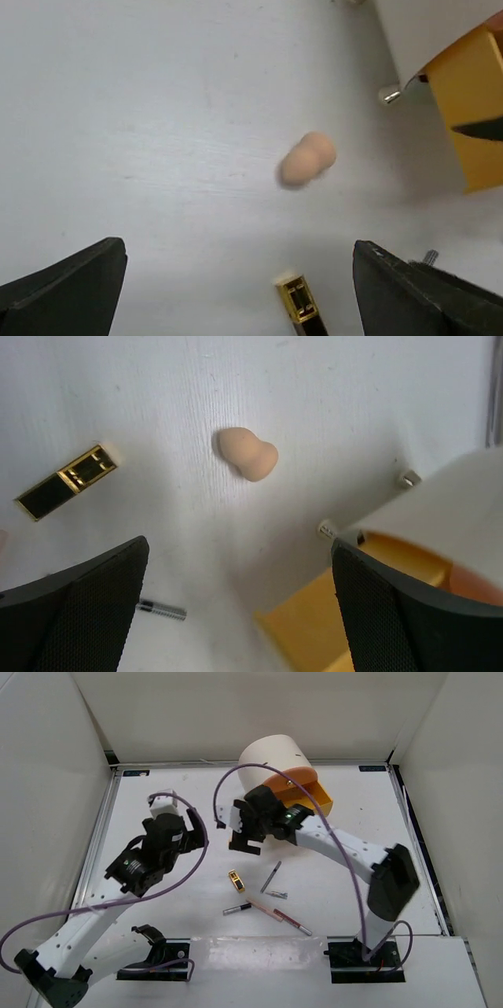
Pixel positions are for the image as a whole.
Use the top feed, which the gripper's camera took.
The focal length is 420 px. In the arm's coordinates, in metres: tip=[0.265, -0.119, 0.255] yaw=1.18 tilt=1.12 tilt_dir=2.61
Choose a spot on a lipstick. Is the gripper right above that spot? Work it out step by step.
Lipstick: at (305, 313)
Spot straight below the gripper: (170, 276)
Gap right in the picture ≈ 0.120 m
Gap up in the picture ≈ -0.033 m
Picture right, in the arm's axes = (cos(yaw), sin(yaw)) = (cos(1.18), sin(1.18)) = (0.381, 0.925)
Picture up, in the arm's axes = (-sin(yaw), cos(yaw)) = (-0.925, 0.381)
Move = gap right × picture right + gap up × picture up = 0.120 × (0.381, 0.925) + (-0.033) × (-0.925, 0.381) = (0.076, 0.098) m
Target = tip + move = (0.265, -0.119) + (0.076, 0.098) = (0.341, -0.021) m
Distance to move = √(0.076² + 0.098²) = 0.124 m
Lined up (within 0.02 m)? 0.124 ≥ 0.02, so no
